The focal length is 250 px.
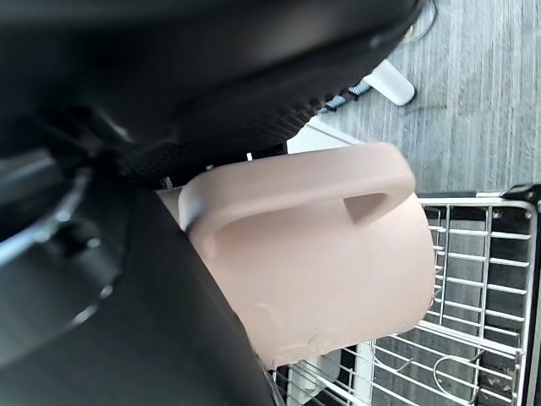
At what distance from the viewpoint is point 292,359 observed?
109 mm

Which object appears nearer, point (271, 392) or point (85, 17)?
point (85, 17)

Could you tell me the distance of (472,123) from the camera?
0.629 meters

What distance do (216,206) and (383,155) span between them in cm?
5.0

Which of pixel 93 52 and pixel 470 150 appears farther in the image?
pixel 470 150

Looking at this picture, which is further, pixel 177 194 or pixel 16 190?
pixel 177 194

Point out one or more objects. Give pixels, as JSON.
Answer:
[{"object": "mug", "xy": [330, 255]}]

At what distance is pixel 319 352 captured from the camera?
11.4 centimetres

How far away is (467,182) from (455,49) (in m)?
0.373

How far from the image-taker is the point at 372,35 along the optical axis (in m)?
0.047

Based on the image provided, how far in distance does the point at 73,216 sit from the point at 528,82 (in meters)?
0.850

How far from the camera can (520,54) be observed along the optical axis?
576 millimetres

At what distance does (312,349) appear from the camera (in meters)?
0.111

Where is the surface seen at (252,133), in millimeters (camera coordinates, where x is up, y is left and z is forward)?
(20, 5, 63)

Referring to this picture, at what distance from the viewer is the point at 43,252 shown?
49mm

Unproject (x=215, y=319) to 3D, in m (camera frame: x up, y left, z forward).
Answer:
(-0.029, 0.015, 0.069)

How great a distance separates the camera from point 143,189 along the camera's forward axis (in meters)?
0.068

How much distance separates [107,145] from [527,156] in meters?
0.770
